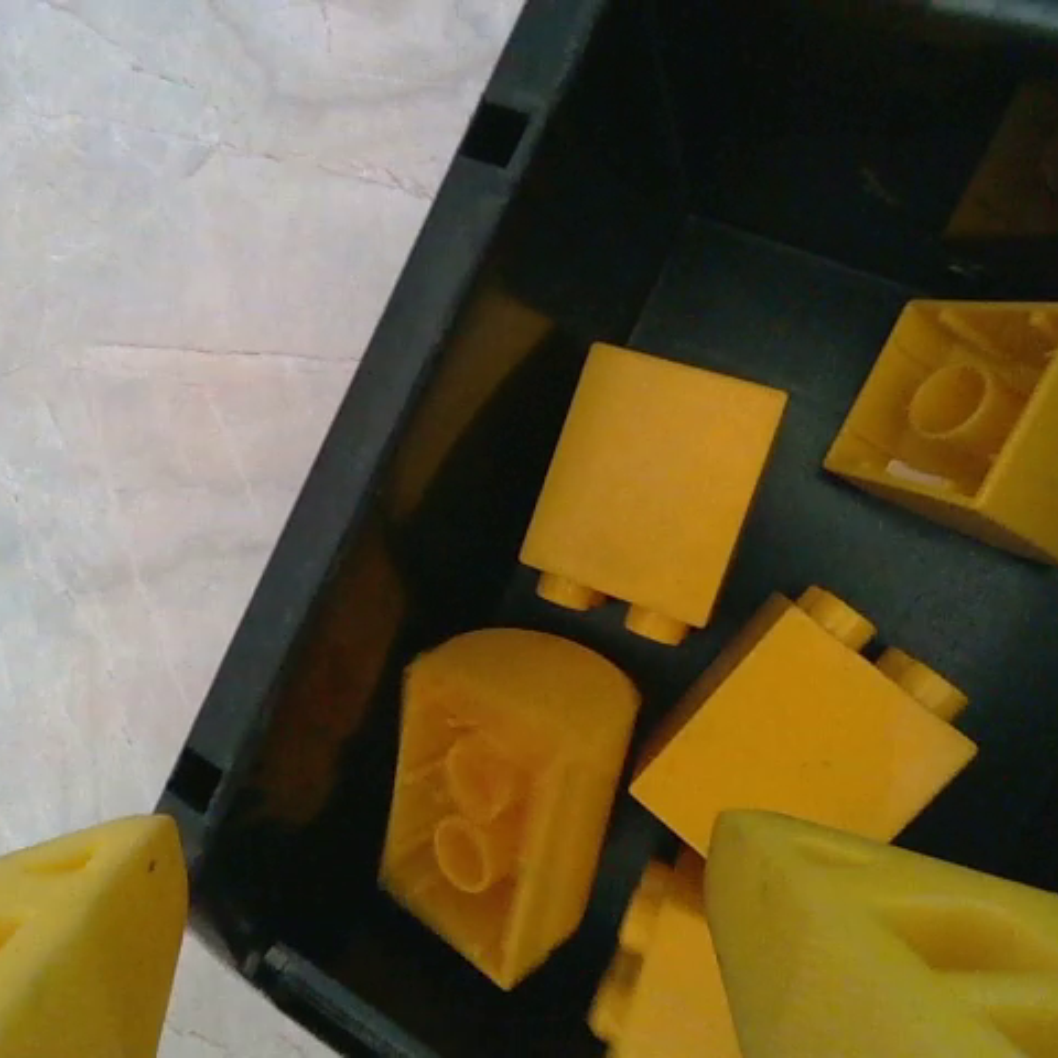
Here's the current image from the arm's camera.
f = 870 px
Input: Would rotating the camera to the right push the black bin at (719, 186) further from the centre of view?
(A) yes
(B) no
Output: (B)
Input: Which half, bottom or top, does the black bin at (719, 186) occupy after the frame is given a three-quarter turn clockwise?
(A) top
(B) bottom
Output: (A)
